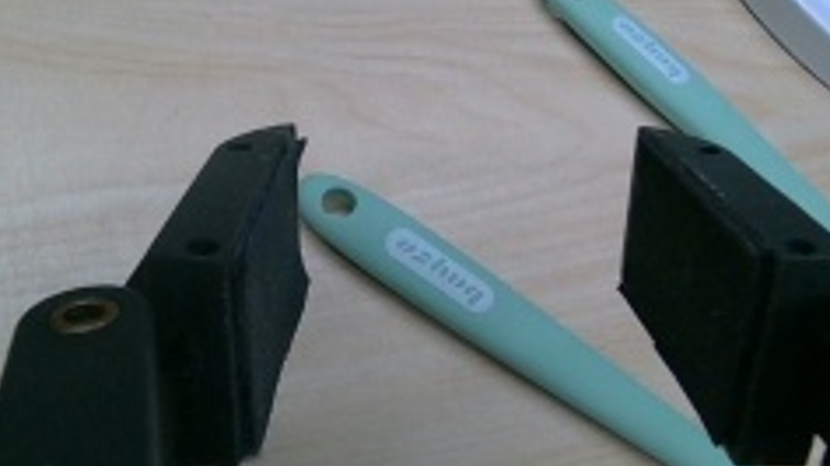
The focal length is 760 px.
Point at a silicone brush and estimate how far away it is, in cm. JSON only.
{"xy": [383, 240], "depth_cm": 15.3}
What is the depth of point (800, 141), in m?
0.205
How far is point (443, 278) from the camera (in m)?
0.152
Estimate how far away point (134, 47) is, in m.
0.170
